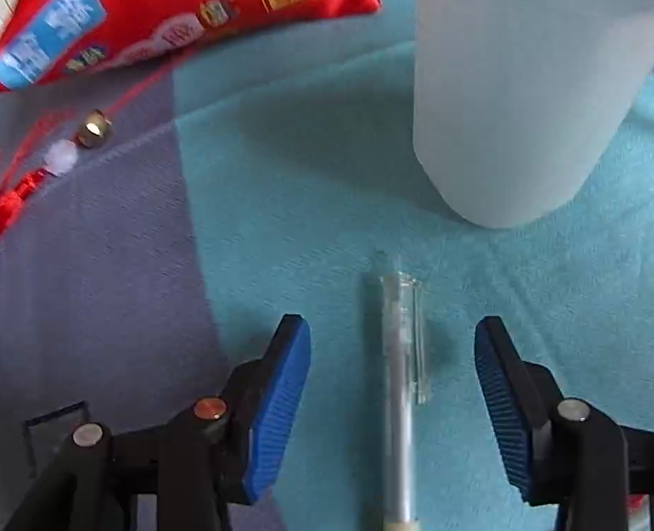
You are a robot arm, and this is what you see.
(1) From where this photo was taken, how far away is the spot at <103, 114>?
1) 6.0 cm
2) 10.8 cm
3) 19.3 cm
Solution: 3)
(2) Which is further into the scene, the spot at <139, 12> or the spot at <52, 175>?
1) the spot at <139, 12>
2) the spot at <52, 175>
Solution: 2)
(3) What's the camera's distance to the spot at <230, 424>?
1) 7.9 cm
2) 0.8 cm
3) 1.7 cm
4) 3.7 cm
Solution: 1)
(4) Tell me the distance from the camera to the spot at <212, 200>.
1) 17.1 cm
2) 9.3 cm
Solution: 1)
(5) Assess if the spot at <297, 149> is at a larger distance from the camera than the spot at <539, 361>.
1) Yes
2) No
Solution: 1)
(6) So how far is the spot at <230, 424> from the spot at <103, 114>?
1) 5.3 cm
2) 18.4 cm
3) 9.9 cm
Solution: 2)
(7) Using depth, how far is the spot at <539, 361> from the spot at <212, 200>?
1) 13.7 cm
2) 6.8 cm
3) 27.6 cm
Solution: 1)
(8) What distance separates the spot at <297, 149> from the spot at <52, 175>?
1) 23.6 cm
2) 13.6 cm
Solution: 2)
